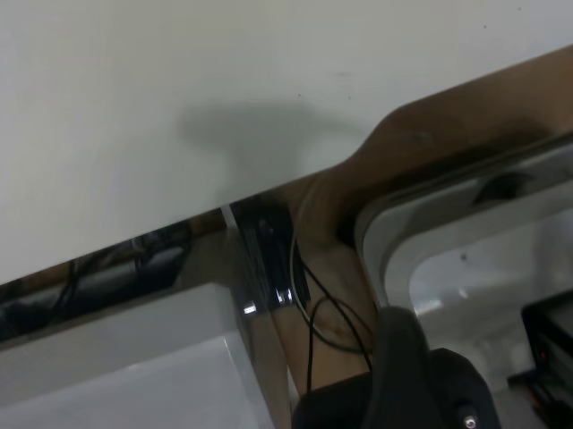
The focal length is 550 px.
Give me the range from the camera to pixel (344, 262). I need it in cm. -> 136.5
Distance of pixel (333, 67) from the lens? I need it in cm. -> 39.8
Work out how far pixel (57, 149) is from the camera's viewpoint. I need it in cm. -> 40.5
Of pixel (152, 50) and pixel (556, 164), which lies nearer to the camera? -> pixel (152, 50)
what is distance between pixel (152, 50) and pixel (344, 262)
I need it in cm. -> 102.4
